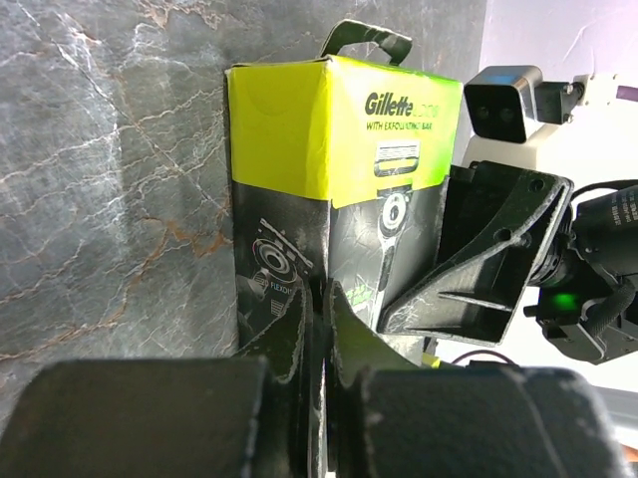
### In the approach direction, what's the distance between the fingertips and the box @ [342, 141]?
28 mm

